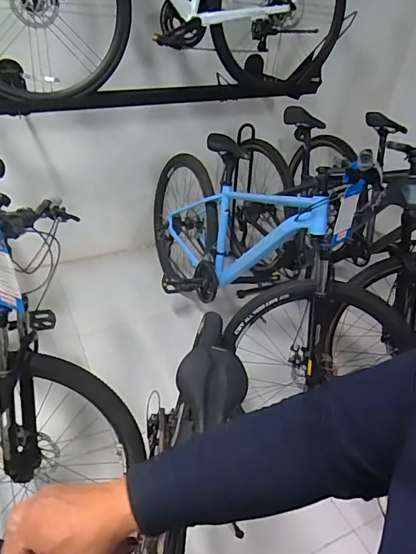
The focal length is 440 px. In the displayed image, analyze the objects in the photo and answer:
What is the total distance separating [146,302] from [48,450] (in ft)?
3.33

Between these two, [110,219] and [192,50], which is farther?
[110,219]

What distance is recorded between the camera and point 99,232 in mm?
2335

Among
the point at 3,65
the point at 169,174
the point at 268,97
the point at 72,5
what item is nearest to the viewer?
the point at 72,5

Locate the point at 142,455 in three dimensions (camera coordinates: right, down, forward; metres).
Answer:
(-0.171, 0.464, 1.155)

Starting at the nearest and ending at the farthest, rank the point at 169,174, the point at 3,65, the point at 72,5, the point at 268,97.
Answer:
the point at 72,5, the point at 3,65, the point at 268,97, the point at 169,174

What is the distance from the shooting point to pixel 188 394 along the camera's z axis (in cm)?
80.2

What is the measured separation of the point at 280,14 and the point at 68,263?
1.49 metres

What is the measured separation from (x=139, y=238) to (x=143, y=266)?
16.5cm

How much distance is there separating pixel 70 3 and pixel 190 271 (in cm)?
135.5

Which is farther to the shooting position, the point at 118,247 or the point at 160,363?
the point at 118,247

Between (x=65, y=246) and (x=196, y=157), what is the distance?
80.0 centimetres

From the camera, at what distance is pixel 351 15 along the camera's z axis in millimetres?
2075

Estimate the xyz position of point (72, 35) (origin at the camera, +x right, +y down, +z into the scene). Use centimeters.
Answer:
(-46.2, -82.3, 151.5)

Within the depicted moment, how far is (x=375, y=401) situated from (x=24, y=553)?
1.183 ft

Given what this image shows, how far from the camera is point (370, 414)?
364 millimetres

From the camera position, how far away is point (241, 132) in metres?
2.23

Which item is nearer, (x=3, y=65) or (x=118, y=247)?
(x=3, y=65)

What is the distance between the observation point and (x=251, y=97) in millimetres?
1976

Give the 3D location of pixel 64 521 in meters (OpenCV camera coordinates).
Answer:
(-0.134, 0.229, 0.416)

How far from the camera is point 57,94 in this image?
160.0 cm

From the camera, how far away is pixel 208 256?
6.164 feet

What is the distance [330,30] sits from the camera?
2077 mm
